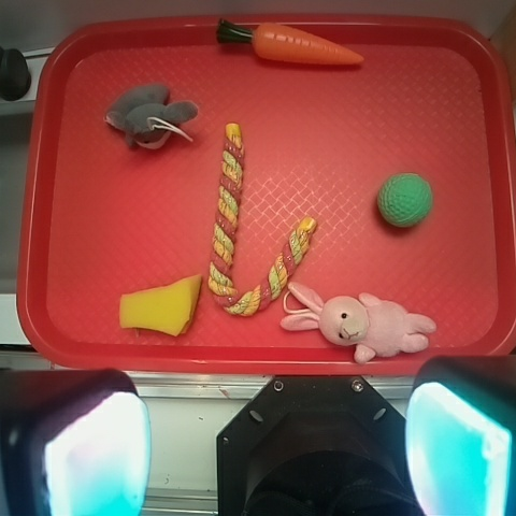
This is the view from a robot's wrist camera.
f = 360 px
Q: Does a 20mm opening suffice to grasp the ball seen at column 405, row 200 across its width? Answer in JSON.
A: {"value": false}
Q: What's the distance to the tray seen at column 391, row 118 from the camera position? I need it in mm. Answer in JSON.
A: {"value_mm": 303}
